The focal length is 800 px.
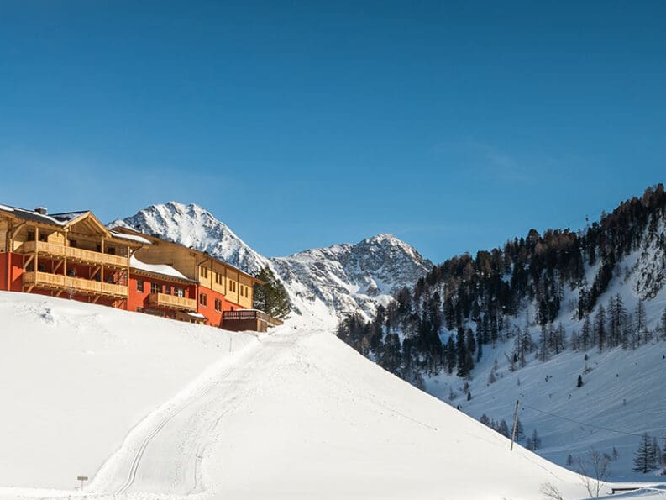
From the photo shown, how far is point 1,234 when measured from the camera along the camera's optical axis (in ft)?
207

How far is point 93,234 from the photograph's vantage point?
221 feet

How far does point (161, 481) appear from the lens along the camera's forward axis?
3315cm

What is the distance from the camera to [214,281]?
77.4 metres

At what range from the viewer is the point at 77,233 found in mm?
66451

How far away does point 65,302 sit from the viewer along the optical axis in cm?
5523

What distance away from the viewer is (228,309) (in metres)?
79.7

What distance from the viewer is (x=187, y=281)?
72148 mm

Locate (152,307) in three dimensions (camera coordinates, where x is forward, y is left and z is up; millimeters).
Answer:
(70248, 15520, -5107)

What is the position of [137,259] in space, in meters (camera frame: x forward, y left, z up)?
(74.82, 17.78, -1.06)

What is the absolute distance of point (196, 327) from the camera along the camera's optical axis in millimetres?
58511
